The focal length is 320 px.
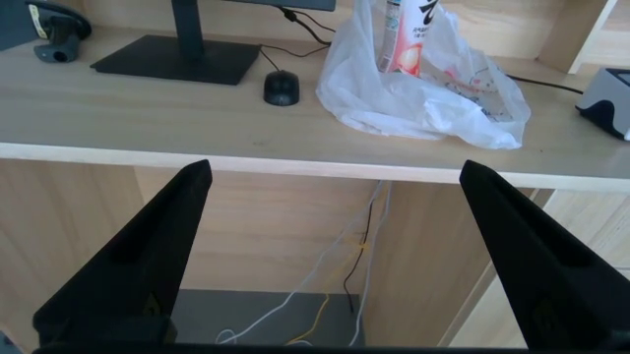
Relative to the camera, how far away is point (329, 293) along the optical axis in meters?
1.300

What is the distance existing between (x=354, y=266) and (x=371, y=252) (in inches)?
4.57

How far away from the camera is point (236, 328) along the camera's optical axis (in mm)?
1182

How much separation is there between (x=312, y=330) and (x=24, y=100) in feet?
3.520

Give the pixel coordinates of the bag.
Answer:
[432,80]

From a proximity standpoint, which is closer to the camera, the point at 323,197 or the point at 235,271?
the point at 323,197

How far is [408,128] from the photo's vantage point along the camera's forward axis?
390 mm

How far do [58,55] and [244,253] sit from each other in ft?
2.651

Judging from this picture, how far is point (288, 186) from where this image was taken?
0.983 metres

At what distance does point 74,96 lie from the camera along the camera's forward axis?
42.4 cm

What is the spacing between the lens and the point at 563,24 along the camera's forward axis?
71.4 centimetres

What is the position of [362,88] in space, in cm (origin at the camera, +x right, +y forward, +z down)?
(6.0, 42.4, -12.7)

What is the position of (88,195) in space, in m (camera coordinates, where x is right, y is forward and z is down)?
(-0.518, 0.730, 0.019)

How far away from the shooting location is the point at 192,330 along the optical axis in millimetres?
1165

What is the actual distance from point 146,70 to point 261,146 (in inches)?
11.11

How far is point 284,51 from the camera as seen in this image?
654mm

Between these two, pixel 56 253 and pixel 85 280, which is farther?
pixel 56 253
